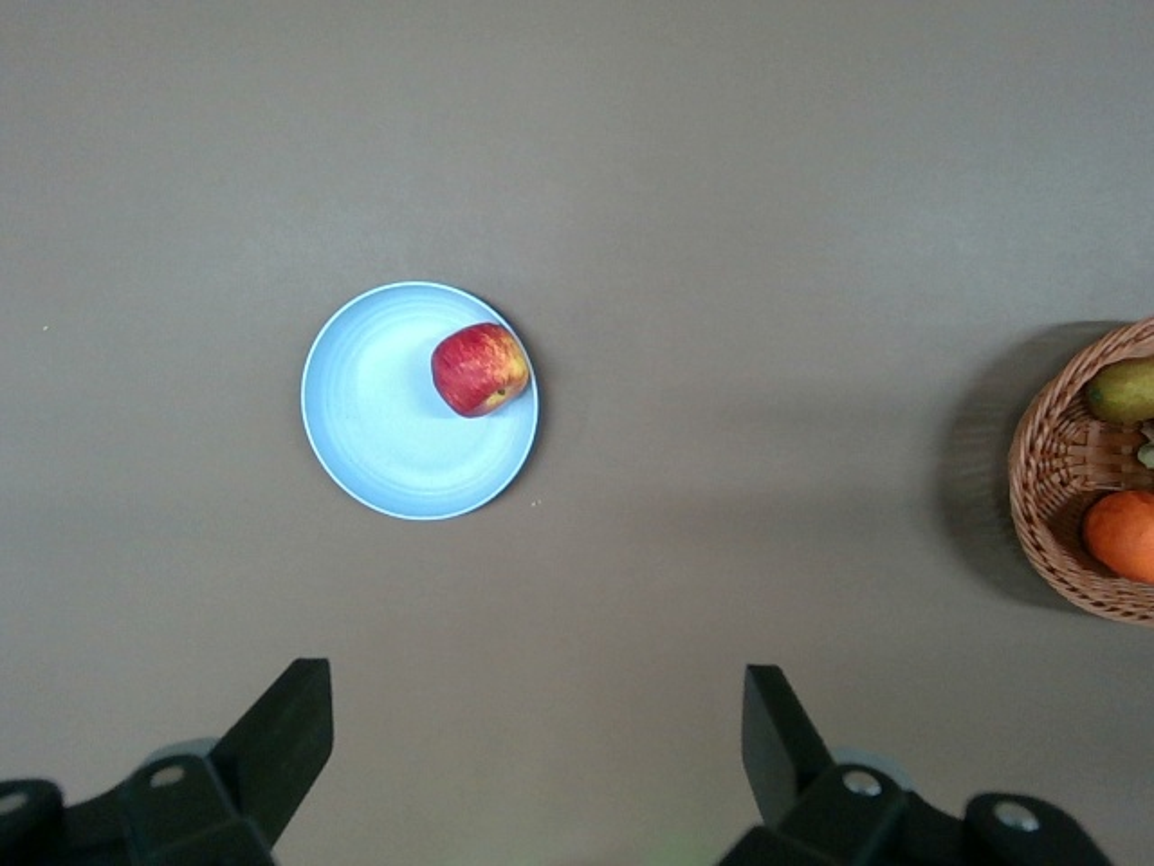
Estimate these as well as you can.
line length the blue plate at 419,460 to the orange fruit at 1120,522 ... 55.5 cm
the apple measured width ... 7.2 cm
